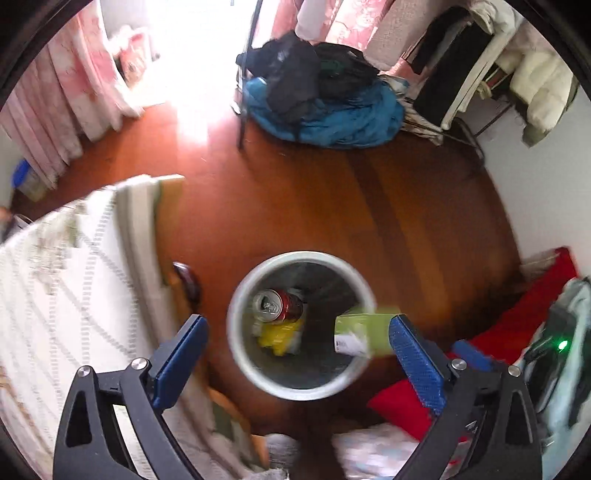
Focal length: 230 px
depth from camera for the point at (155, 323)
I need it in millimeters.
192

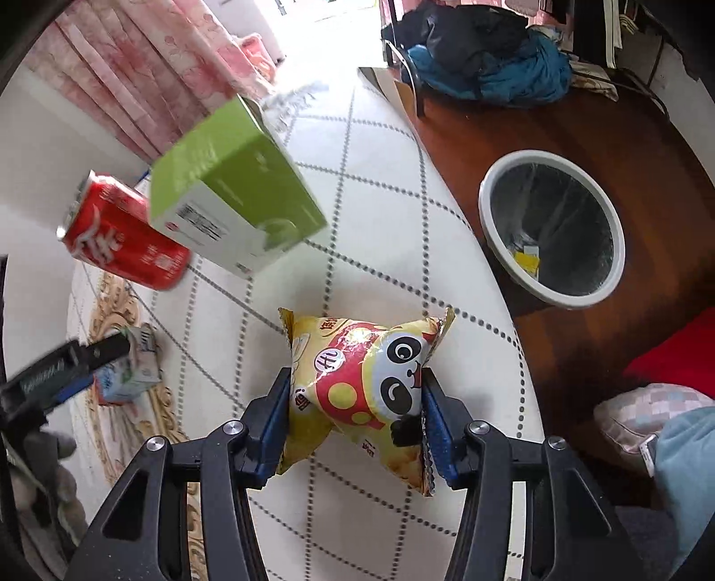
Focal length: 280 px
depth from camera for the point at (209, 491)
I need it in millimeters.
47

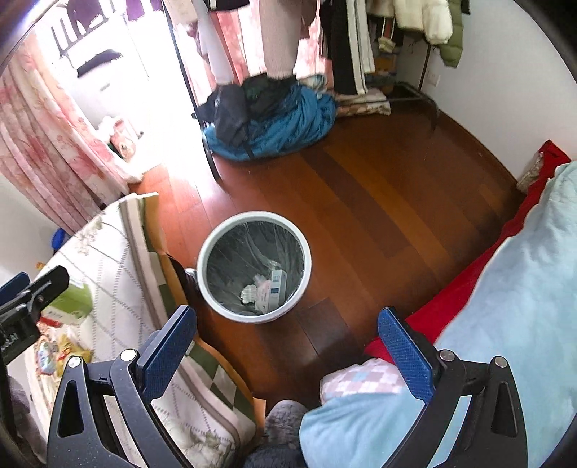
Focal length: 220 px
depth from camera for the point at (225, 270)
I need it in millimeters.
554

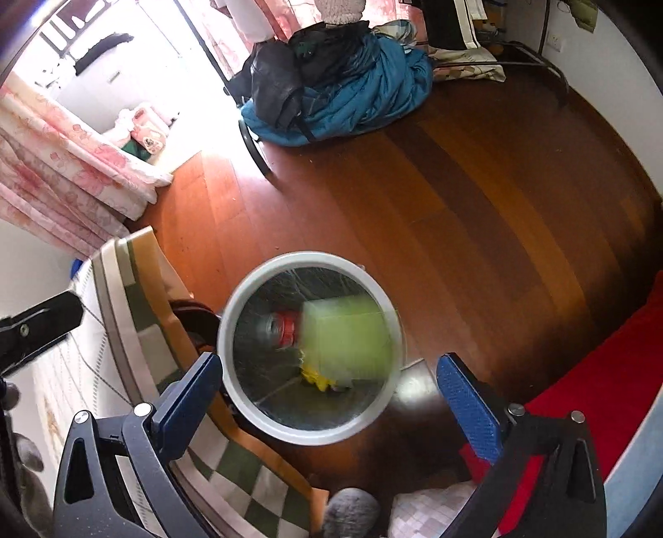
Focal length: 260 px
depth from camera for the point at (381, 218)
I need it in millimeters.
614

